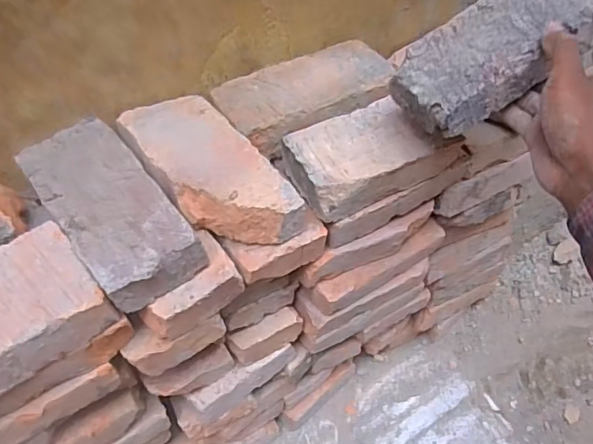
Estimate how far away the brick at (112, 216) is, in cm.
44.3
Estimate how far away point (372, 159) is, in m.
0.494
